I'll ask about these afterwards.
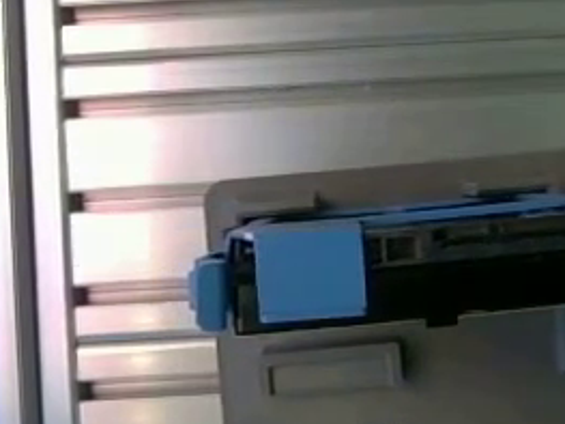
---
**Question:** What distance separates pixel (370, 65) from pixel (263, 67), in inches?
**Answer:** 2 in

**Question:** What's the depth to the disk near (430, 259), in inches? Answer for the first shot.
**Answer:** 8 in

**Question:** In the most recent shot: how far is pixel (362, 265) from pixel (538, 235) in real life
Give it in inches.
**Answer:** 2 in

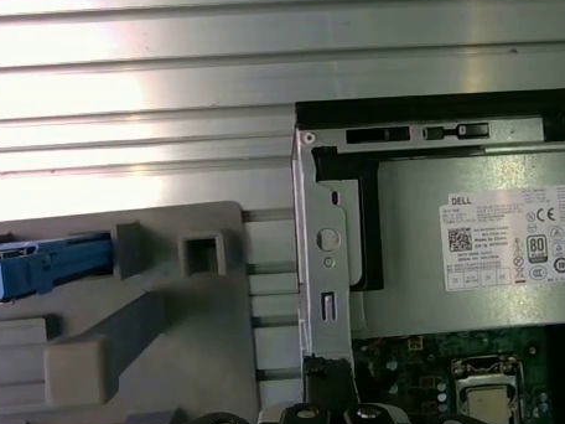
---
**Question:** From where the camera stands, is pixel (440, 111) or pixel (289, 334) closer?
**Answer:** pixel (440, 111)

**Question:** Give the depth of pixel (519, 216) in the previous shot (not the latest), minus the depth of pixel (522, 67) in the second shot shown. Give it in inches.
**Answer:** -6 in

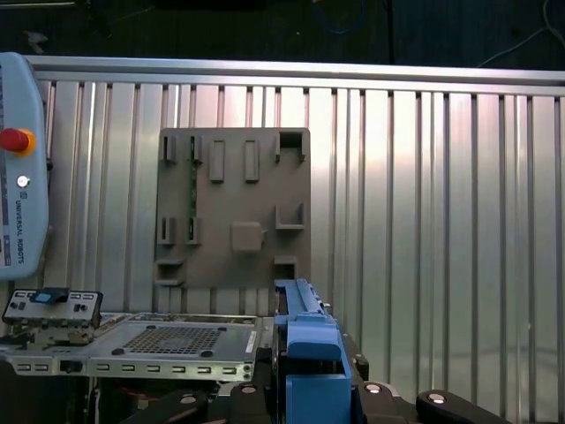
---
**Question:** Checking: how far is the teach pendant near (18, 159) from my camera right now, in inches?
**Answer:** 17 in

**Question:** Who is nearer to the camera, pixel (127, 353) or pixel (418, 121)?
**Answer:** pixel (127, 353)

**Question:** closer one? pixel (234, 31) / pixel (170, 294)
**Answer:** pixel (170, 294)

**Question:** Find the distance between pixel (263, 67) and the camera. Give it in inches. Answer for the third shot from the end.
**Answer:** 14 in

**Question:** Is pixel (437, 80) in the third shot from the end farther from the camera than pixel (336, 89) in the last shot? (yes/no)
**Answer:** no

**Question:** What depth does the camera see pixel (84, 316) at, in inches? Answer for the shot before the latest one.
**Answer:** 14 in

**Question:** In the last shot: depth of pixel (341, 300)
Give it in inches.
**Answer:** 19 in

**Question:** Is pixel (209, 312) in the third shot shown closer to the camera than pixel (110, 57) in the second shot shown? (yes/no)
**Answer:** no

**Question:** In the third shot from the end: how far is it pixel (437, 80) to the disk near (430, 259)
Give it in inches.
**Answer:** 7 in

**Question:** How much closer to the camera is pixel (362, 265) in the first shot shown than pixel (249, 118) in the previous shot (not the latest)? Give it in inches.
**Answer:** 7 in

